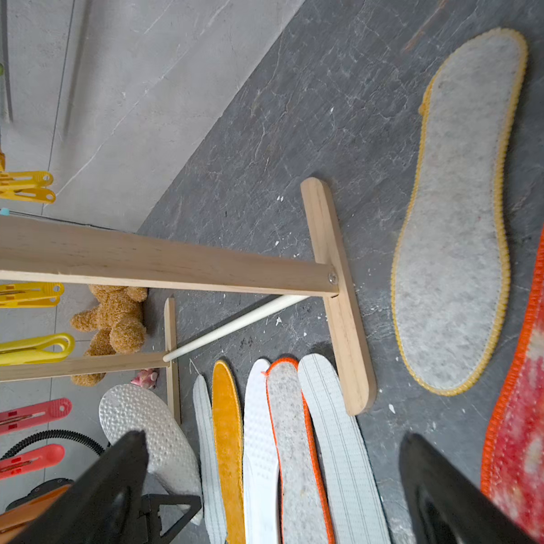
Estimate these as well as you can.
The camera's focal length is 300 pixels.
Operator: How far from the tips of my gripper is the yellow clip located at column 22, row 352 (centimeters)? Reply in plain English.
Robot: Straight-line range from the fingertips to the yellow clip located at column 22, row 352: 19.1 centimeters.
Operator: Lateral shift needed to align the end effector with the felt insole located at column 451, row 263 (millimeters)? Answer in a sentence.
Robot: Taken left-right from the claw, the felt insole located at column 451, row 263 is located 121 millimeters right.
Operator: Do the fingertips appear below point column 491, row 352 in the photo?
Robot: Yes.
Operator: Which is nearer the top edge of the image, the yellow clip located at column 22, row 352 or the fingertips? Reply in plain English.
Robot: The yellow clip located at column 22, row 352 is nearer the top of the image than the fingertips.
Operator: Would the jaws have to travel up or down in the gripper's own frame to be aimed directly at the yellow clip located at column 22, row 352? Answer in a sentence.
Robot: In gripper coordinates, the vertical direction toward the yellow clip located at column 22, row 352 is down.
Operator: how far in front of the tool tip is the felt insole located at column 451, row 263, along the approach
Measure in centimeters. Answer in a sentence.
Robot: In the gripper's forward direction, the gap from the tips to the felt insole located at column 451, row 263 measures 13.2 centimeters.
